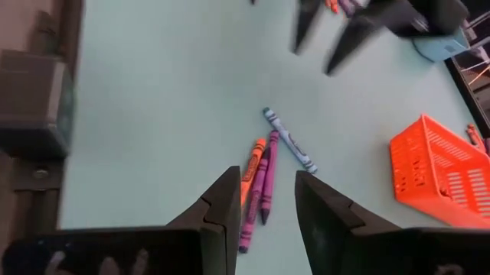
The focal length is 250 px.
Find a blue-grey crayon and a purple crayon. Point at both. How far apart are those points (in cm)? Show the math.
Blue-grey crayon: pixel (269, 114), depth: about 25.6 cm
Purple crayon: pixel (247, 228), depth: about 19.3 cm
Gap across the image: about 9.7 cm
Depth gap = 25.6 - 19.3 = 6.3 cm
Total distance = sqrt(gap across the image^2 + depth gap^2) = sqrt(9.7^2 + 6.3^2) = 11.6 cm
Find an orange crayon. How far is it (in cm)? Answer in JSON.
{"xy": [259, 147], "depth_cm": 23.0}
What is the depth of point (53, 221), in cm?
14.4
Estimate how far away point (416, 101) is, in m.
0.450
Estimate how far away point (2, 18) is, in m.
0.177
